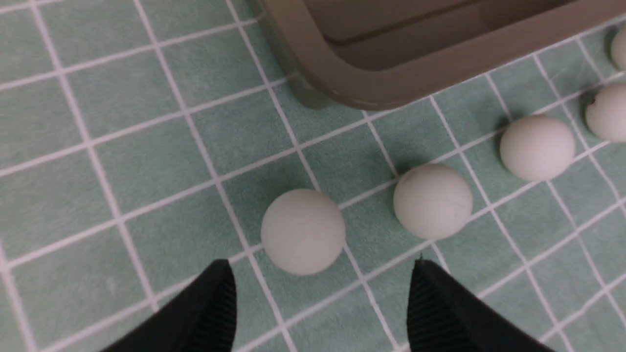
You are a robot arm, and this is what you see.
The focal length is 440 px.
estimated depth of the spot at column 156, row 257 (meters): 0.18
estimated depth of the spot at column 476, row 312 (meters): 0.09
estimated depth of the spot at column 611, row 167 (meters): 0.26
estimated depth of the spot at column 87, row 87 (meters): 0.19
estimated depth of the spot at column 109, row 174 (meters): 0.19
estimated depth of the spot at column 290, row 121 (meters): 0.21
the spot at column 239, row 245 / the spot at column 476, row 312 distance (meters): 0.12
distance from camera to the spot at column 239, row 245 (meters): 0.19
